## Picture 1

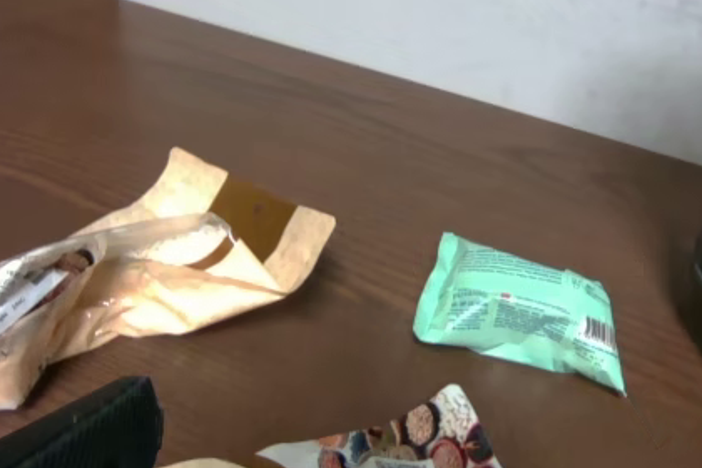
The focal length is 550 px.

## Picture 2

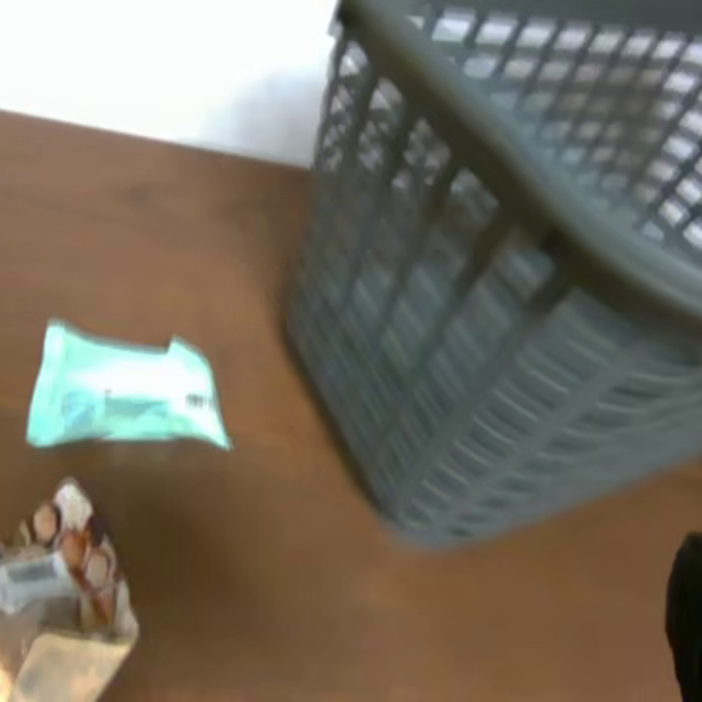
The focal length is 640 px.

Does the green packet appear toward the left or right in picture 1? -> right
